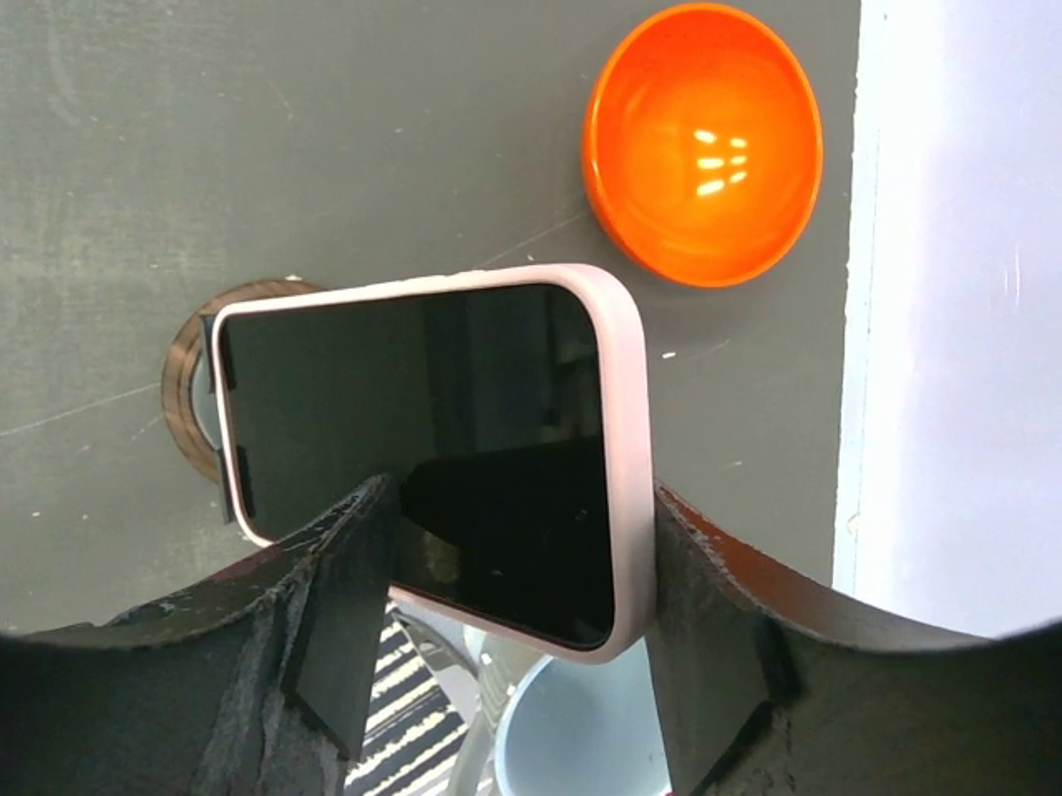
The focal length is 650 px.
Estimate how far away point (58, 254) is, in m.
0.244
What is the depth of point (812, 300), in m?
0.367
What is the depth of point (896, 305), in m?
0.375
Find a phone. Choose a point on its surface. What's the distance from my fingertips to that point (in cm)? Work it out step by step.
Where the fingertips would meet: pixel (514, 491), depth: about 14.9 cm
Phone: pixel (432, 431), depth: about 14.8 cm
Ahead = object depth - fingertip depth = 14.8 - 14.9 = -0.1 cm
Right of the fingertips: about -1.9 cm
Down from the fingertips: about -1.4 cm
Distance = sqrt(ahead^2 + right^2 + down^2) = sqrt((-0.1)^2 + (-1.9)^2 + (-1.4)^2) = 2.4 cm
